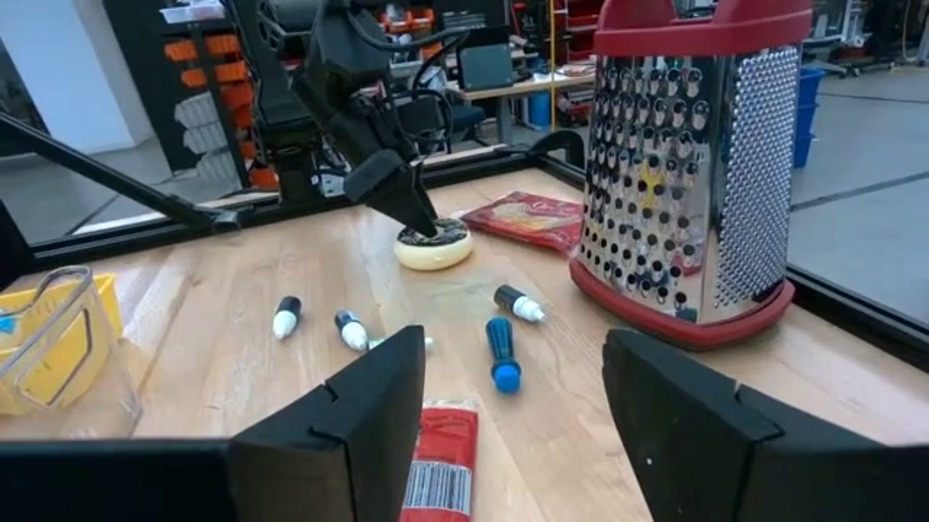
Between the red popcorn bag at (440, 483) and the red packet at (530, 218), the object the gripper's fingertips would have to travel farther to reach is the red packet.
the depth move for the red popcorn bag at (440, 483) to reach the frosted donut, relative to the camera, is farther
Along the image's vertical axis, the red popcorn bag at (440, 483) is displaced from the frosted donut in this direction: down.
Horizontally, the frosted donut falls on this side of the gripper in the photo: left
